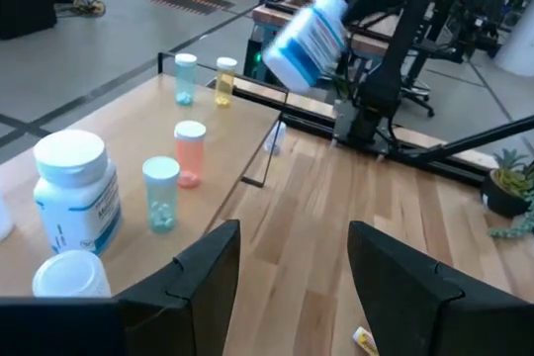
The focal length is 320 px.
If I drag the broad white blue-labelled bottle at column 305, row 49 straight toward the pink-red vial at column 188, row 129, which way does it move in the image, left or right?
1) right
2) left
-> 2) left
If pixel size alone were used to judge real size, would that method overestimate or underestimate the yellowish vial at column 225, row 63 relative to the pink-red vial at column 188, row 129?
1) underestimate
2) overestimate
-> 1) underestimate
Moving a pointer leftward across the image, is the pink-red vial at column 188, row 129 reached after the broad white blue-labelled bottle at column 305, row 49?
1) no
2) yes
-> 2) yes
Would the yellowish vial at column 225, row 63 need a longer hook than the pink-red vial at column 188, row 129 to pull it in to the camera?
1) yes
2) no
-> 1) yes
